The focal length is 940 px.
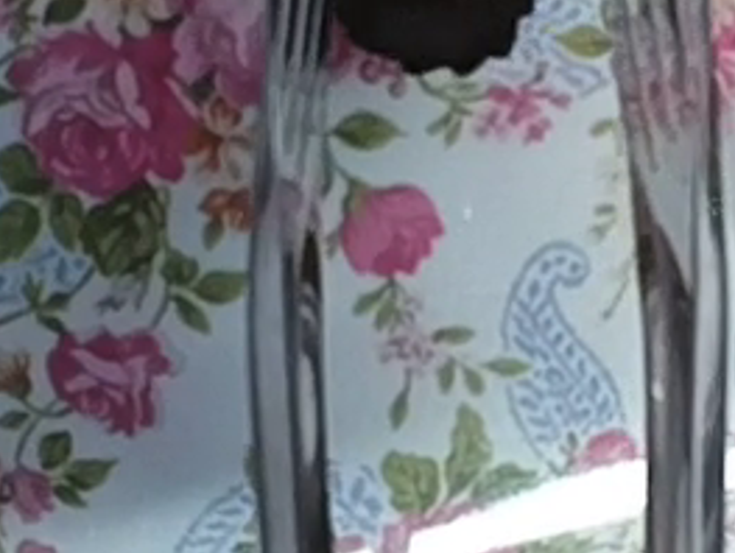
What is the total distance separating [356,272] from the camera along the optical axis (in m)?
0.15

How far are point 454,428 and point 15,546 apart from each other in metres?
0.08

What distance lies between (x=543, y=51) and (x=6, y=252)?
0.09m

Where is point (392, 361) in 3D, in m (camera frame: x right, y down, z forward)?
(0.004, 0.013, 0.148)

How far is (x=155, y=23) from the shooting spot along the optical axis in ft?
0.46

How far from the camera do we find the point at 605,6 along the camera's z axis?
14.3 cm

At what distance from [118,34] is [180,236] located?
0.106ft

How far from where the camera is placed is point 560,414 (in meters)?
0.15

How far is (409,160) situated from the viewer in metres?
0.14

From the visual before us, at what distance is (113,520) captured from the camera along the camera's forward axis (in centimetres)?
14.8

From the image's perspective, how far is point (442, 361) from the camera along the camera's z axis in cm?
14.9

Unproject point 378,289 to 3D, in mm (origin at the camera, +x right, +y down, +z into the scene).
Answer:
(2, 2, 147)

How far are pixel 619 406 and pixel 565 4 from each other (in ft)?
0.22

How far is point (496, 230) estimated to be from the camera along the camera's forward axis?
0.15 m

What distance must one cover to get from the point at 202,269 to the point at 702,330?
0.290ft

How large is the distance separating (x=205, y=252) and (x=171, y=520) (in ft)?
0.14

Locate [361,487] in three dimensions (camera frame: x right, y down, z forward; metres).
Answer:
(-0.001, 0.034, 0.150)

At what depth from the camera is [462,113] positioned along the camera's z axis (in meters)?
0.14
